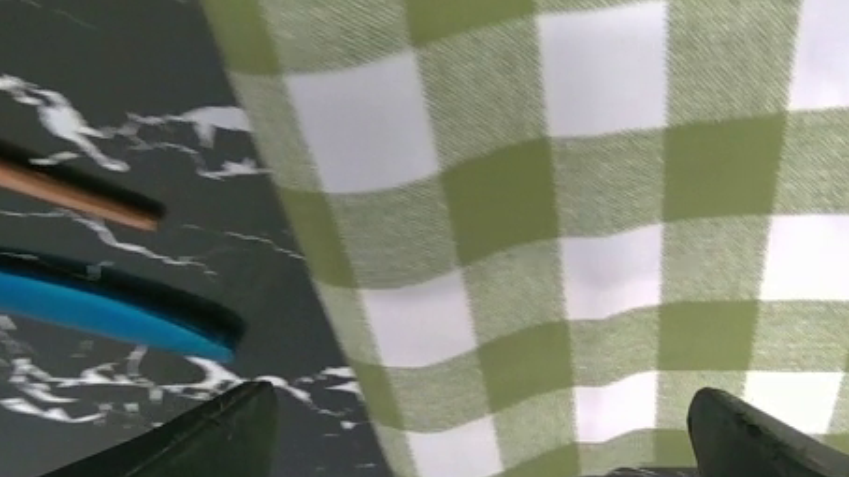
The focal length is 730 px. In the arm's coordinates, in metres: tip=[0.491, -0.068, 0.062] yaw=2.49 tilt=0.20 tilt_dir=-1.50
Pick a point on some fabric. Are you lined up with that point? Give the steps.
Fabric: pixel (625, 133)
Going straight down, the gripper lands at: (503, 306)
Error right in the image ≈ 0.024 m
Error up in the image ≈ 0.043 m
Image right, in the arm's axes = (cos(yaw), sin(yaw)) = (cos(2.49), sin(2.49)) = (-0.795, 0.606)
Image up, in the arm's axes = (-sin(yaw), cos(yaw)) = (-0.606, -0.795)
Move = error right × image right + error up × image up = 0.024 × (-0.795, 0.606) + 0.043 × (-0.606, -0.795) = (-0.045, -0.020) m
Target = tip + move = (0.491, -0.068) + (-0.045, -0.020) = (0.446, -0.088) m
Length of the move = √((-0.045)² + (-0.020)²) = 0.049 m
Lined up (within 0.02 m)? 0.049 ≥ 0.02, so no
